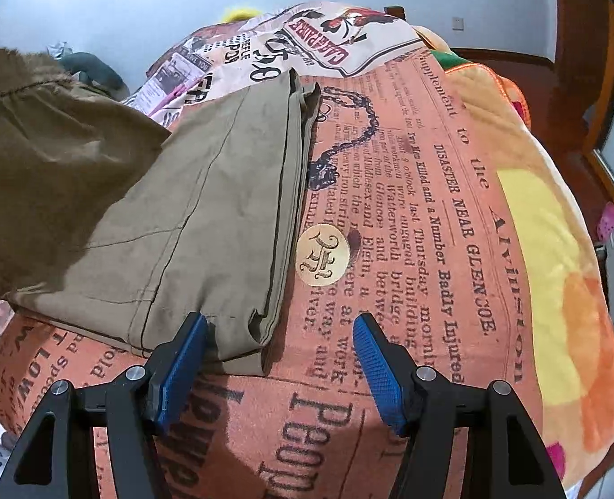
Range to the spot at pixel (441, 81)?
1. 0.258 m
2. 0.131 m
1. 0.258 m
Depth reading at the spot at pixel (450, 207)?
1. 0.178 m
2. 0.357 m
1. 0.178 m
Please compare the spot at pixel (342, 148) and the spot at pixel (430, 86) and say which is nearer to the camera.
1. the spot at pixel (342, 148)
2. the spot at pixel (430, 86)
1. the spot at pixel (342, 148)
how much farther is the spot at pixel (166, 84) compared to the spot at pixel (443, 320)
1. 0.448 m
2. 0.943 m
1. 0.448 m
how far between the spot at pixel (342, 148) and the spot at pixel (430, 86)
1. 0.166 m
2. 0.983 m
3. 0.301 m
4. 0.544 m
1. 0.166 m
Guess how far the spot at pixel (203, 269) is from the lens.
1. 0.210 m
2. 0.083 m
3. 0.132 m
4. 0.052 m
3. 0.132 m
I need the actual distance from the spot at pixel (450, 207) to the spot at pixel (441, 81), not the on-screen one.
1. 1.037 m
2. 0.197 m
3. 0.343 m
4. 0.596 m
2. 0.197 m
